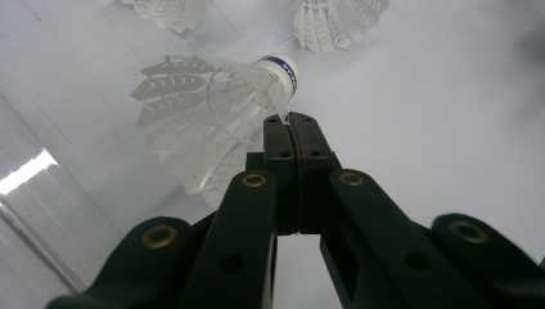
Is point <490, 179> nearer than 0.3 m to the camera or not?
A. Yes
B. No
A
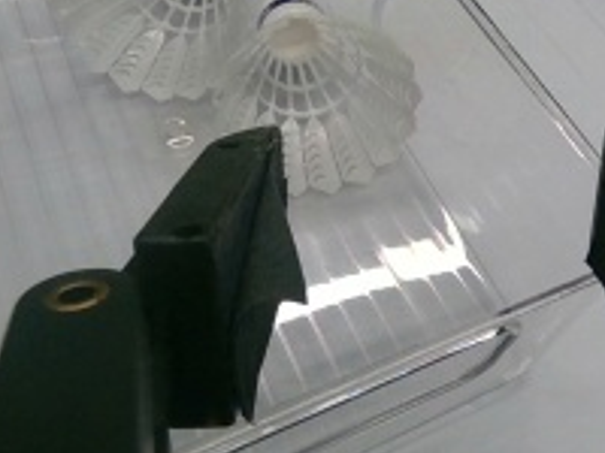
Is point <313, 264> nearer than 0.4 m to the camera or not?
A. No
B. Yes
B
